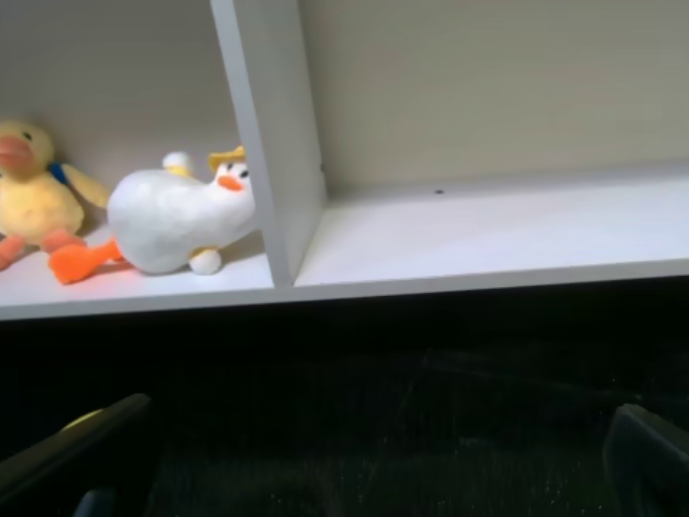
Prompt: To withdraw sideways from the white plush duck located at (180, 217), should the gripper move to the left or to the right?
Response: Right

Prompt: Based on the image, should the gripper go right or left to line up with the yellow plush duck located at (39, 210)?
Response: Left

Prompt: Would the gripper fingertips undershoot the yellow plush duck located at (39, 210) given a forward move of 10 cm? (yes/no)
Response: Yes

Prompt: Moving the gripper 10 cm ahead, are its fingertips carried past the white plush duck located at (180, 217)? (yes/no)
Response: No

